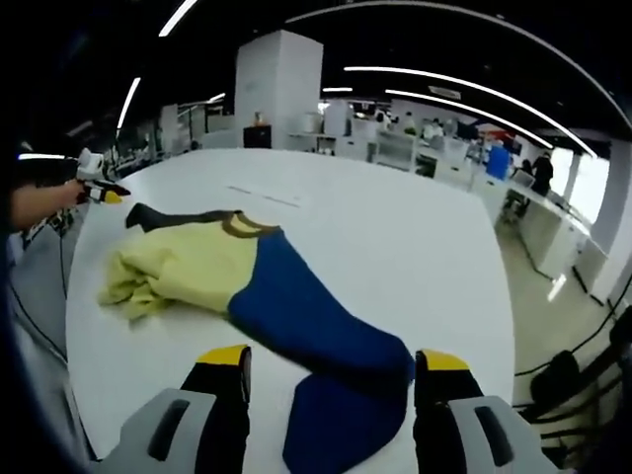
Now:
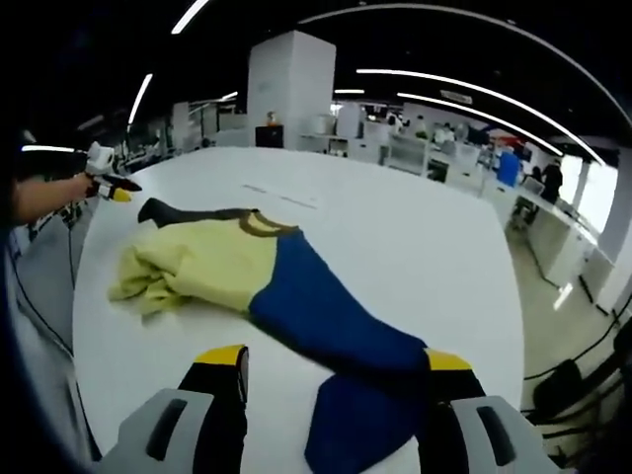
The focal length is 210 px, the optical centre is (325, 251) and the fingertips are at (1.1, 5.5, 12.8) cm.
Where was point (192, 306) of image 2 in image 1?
[175, 309]
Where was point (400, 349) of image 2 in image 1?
[378, 347]
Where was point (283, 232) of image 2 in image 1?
[264, 232]
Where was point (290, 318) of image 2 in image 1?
[267, 318]
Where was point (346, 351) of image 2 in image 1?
[324, 350]
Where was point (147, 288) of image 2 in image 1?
[133, 293]
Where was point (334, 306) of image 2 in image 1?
[311, 305]
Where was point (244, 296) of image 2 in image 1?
[223, 297]
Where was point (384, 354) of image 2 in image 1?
[361, 352]
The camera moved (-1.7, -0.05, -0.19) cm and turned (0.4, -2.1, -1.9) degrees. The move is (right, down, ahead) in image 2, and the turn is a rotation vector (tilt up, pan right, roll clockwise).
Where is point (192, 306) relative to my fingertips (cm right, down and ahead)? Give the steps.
In image 1: (175, 309)
Lens distortion: too large to triangulate
Depth by eye: about 21.1 cm
Right of the camera: about -16.1 cm
Down from the camera: about 6.7 cm
From the fingertips = (right, down, depth) - fingertips = (-16.1, 6.7, 21.1) - (1.1, 5.5, 12.8) = (-17.2, 1.2, 8.3) cm
Between the fingers? no
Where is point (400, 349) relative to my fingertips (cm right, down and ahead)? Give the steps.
In image 1: (378, 347)
Lens distortion: too large to triangulate
Depth by eye: about 16.1 cm
Right of the camera: about 6.5 cm
Down from the camera: about 8.5 cm
From the fingertips = (right, down, depth) - fingertips = (6.5, 8.5, 16.1) - (1.1, 5.5, 12.8) = (5.4, 3.0, 3.3) cm
Between the fingers? no
